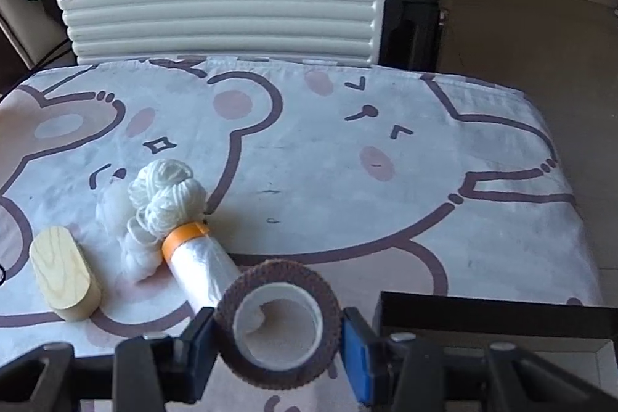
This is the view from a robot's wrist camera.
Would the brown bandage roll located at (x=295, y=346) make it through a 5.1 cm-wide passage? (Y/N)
Y
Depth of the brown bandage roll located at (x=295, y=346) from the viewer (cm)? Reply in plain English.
Looking through the camera, the brown bandage roll located at (x=295, y=346) is about 12.7 cm away.
